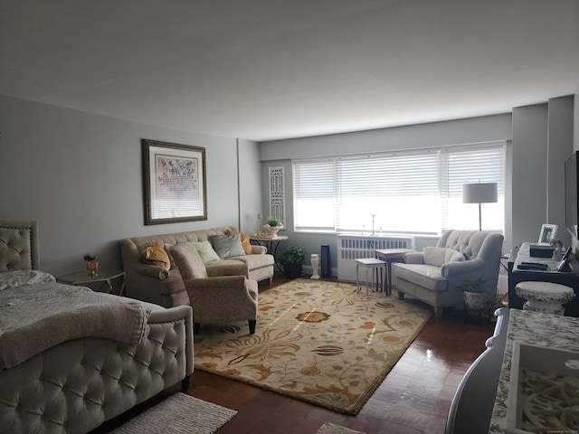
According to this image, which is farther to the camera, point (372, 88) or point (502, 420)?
point (372, 88)

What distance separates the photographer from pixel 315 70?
3244mm

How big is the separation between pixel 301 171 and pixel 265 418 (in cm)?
521

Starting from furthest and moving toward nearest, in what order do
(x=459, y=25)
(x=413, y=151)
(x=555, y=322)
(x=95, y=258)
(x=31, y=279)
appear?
(x=413, y=151) > (x=95, y=258) > (x=31, y=279) > (x=459, y=25) > (x=555, y=322)

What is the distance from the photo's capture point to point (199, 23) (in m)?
2.32

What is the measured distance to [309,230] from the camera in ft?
23.7

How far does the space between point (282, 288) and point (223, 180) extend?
7.02 feet

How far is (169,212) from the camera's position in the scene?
573 cm

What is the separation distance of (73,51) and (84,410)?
2330 millimetres

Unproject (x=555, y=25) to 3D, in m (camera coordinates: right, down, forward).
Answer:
(1.69, -1.22, 2.47)

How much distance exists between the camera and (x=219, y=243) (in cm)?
603

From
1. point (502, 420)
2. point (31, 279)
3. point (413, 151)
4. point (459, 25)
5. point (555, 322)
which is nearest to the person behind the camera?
point (502, 420)

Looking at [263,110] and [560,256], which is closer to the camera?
[560,256]

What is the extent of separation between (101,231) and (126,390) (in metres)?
2.91

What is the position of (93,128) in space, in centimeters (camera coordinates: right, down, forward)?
(-238, -107, 472)

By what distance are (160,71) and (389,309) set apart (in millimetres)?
3671

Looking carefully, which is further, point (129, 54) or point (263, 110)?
point (263, 110)

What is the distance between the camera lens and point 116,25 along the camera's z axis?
233 centimetres

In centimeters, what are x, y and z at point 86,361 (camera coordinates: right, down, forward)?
(-114, 81, 218)

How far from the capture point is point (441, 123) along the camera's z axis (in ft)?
18.9

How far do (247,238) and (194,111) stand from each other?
2.44 metres

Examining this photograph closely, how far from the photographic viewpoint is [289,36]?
2.54m

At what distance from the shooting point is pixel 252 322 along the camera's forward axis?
4059mm
